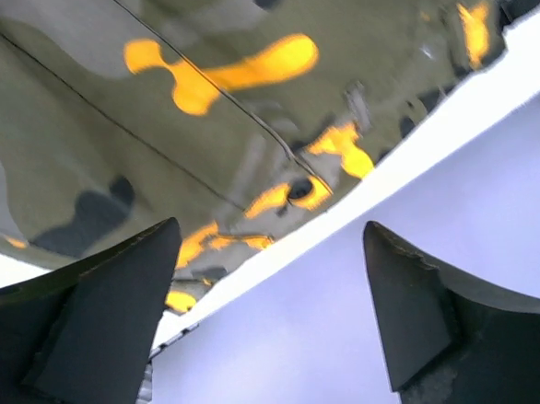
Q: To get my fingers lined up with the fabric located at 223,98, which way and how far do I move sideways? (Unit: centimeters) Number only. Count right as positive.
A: -2.4
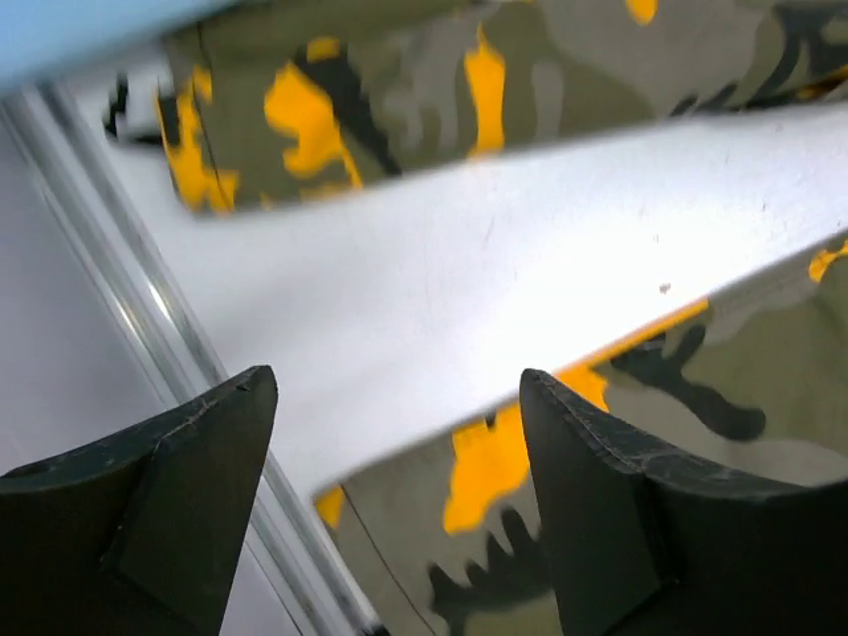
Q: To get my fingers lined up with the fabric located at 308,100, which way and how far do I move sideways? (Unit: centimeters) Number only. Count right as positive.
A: -4.9
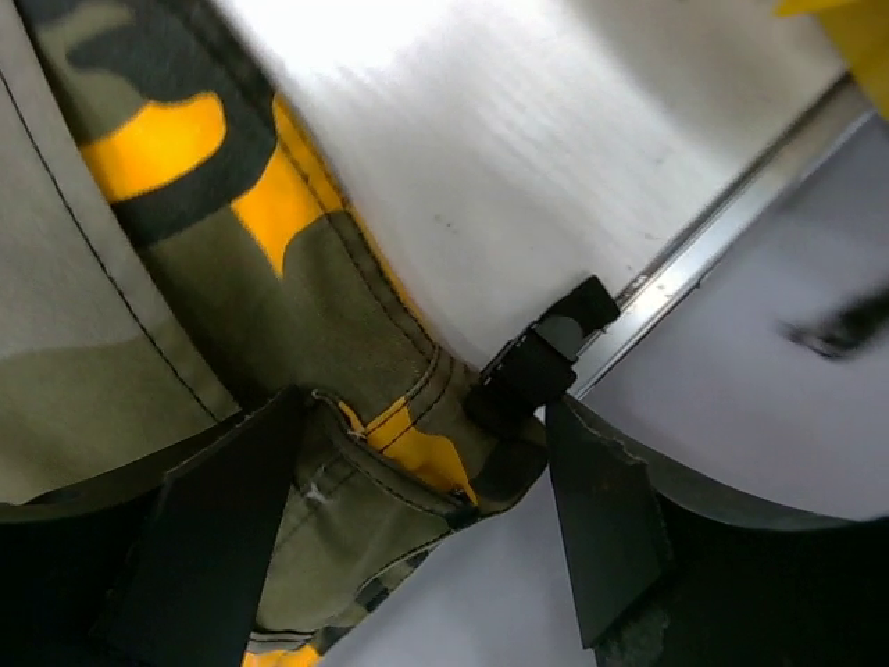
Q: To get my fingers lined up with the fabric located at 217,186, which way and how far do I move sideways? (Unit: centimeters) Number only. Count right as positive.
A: -4.5
